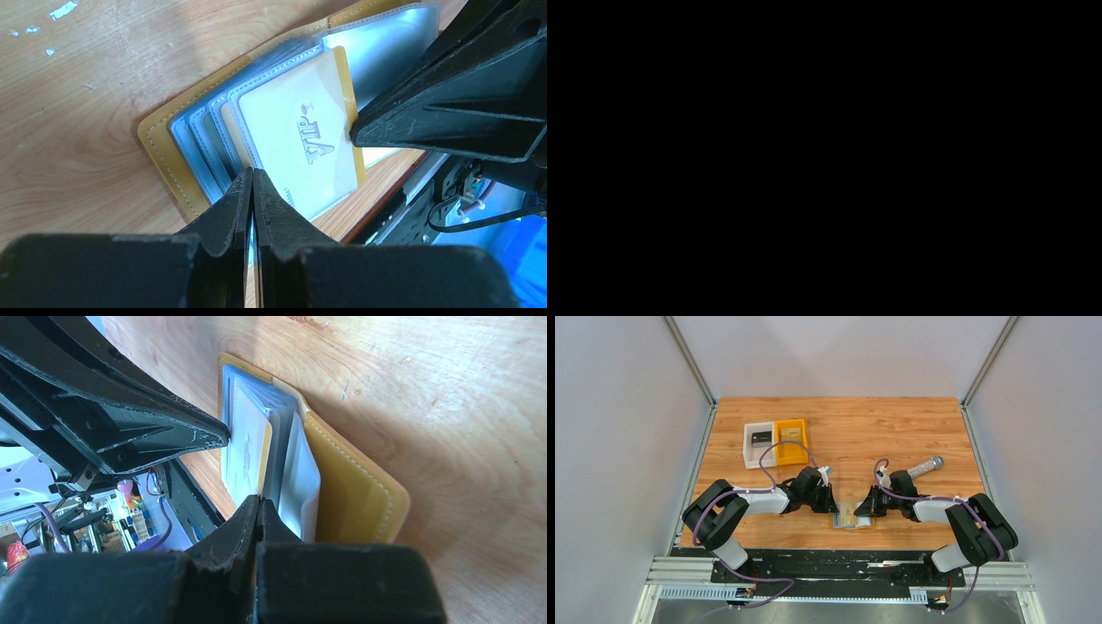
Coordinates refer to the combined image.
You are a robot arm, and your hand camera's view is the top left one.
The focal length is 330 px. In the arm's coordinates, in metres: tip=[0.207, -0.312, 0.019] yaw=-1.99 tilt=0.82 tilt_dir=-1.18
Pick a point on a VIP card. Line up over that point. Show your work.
VIP card: at (306, 133)
Going straight down, the gripper lands at: (232, 165)
Offset right in the image ~ 0.028 m
Offset up in the image ~ 0.016 m
Image right, in the arm's axes = (cos(yaw), sin(yaw)) = (cos(-1.99), sin(-1.99)) = (-0.407, -0.913)
Image up, in the arm's axes = (-sin(yaw), cos(yaw)) = (0.913, -0.407)
Move = offset right * image right + offset up * image up = 0.028 * (-0.407, -0.913) + 0.016 * (0.913, -0.407) = (0.003, -0.032) m
Goal = tip + move = (0.207, -0.312) + (0.003, -0.032) = (0.210, -0.344) m
Distance to move = sqrt(0.003**2 + (-0.032)**2) = 0.032 m
Lined up to begin with (within 0.02 m)? 0.032 >= 0.02, so no
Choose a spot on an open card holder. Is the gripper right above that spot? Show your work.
Open card holder: at (160, 141)
Going straight down, the gripper lands at: (232, 165)
Offset right in the image ~ -0.036 m
Offset up in the image ~ 0.020 m
Image right, in the arm's axes = (cos(yaw), sin(yaw)) = (cos(-1.99), sin(-1.99)) = (-0.407, -0.913)
Image up, in the arm's axes = (-sin(yaw), cos(yaw)) = (0.913, -0.407)
Move = offset right * image right + offset up * image up = -0.036 * (-0.407, -0.913) + 0.020 * (0.913, -0.407) = (0.033, 0.025) m
Goal = tip + move = (0.207, -0.312) + (0.033, 0.025) = (0.240, -0.287) m
Distance to move = sqrt(0.033**2 + 0.025**2) = 0.041 m
Lined up (within 0.02 m)? 0.041 >= 0.02, so no
